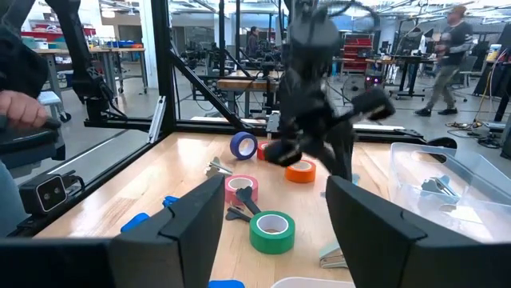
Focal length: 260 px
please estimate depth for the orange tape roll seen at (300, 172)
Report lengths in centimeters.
49.7
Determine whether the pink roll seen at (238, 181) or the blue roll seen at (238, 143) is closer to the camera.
pink roll
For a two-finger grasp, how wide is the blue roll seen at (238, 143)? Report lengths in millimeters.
61
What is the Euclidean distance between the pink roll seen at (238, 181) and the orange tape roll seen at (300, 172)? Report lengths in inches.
4.8
